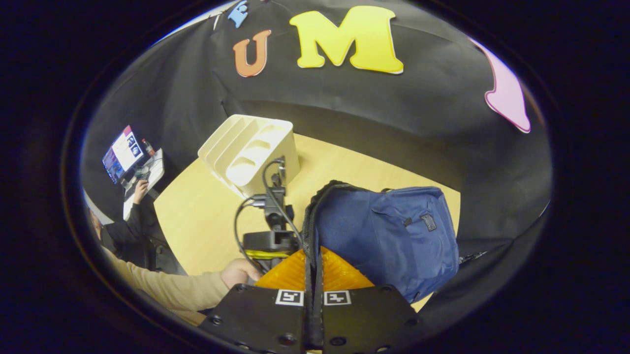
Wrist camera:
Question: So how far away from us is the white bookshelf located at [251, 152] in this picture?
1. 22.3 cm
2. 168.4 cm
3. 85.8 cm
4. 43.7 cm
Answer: 4

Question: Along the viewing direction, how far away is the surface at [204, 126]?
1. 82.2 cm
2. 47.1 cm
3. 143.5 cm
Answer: 1

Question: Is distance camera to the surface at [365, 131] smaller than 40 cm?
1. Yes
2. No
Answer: 2

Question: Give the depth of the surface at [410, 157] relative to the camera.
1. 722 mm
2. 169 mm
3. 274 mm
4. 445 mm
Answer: 4

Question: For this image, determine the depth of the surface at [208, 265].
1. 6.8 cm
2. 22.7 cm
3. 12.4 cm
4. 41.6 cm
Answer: 4

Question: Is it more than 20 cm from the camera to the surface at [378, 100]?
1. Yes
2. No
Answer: 1

